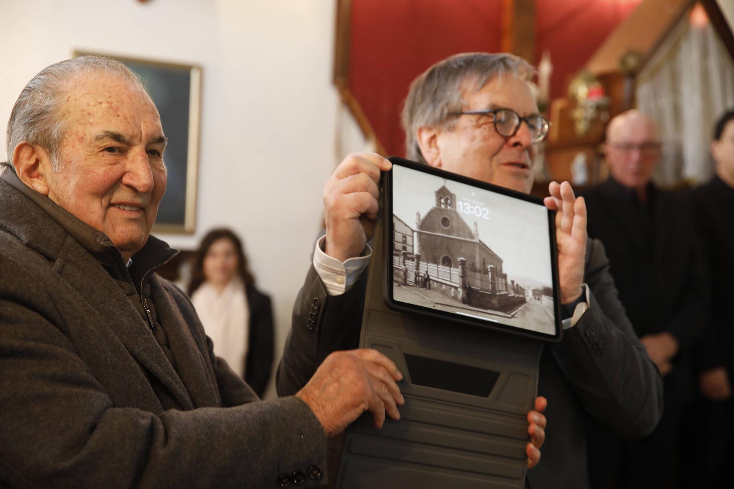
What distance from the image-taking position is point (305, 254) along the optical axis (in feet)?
15.8

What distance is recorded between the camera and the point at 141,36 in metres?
4.45

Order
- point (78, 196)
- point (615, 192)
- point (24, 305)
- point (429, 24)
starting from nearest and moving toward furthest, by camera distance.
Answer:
1. point (24, 305)
2. point (78, 196)
3. point (615, 192)
4. point (429, 24)

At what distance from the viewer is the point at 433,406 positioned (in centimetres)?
129

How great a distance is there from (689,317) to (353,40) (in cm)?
304

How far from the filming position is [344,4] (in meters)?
4.93

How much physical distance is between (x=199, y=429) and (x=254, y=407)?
0.35 feet

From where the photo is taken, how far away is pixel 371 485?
1.23 meters

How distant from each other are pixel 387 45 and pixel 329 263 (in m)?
4.01

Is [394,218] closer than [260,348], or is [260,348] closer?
[394,218]

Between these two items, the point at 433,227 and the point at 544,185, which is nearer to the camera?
the point at 433,227

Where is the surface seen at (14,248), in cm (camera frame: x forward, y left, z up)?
(112, 58, -1)

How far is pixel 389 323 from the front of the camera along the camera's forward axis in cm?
129

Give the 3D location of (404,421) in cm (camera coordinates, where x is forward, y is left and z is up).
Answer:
(126, -7, -33)

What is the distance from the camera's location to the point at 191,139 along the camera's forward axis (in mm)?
4527

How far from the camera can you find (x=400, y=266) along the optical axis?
1277mm

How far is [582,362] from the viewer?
5.15 feet

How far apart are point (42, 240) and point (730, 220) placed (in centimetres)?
348

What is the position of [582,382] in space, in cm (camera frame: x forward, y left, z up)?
(160, -50, -32)

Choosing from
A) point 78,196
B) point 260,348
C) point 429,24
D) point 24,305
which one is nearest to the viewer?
point 24,305

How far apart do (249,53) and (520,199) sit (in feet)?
11.9

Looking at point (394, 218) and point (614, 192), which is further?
point (614, 192)

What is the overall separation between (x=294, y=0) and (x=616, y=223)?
2.88 metres
